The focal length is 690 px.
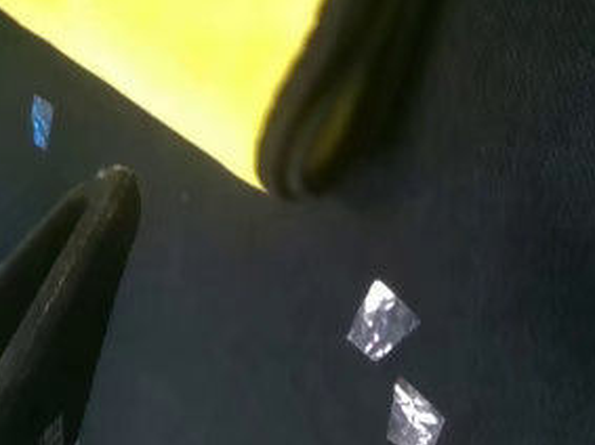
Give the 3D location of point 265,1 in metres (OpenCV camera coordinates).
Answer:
(-0.009, -0.067, 0.209)

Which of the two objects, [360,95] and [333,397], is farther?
[333,397]

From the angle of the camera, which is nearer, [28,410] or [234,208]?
[28,410]

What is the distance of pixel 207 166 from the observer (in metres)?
0.269

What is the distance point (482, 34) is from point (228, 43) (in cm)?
8.1

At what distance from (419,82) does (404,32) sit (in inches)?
0.60

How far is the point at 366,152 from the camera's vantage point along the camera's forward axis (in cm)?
22.0

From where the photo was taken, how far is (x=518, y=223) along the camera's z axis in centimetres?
19.2

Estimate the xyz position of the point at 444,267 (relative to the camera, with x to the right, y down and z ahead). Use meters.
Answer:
(0.046, 0.014, 0.211)

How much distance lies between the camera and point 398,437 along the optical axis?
0.784 feet

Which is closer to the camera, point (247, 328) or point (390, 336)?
point (390, 336)

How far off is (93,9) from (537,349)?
0.191 meters

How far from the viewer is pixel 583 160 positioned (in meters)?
0.176

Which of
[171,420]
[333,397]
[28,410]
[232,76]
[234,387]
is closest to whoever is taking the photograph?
[28,410]

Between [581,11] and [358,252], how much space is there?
0.337 ft

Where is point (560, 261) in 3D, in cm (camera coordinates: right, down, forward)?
(7.3, 1.1, 18.6)

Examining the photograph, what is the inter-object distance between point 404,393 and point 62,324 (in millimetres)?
162

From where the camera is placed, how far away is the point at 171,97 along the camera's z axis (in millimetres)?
238

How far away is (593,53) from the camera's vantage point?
0.170 metres

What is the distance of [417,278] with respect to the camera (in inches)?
8.60

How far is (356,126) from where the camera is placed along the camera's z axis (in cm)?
21.5

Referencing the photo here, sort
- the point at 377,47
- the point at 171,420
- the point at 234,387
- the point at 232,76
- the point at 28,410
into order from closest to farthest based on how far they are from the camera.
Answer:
the point at 28,410, the point at 377,47, the point at 232,76, the point at 234,387, the point at 171,420

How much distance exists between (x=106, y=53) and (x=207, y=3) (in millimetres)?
49
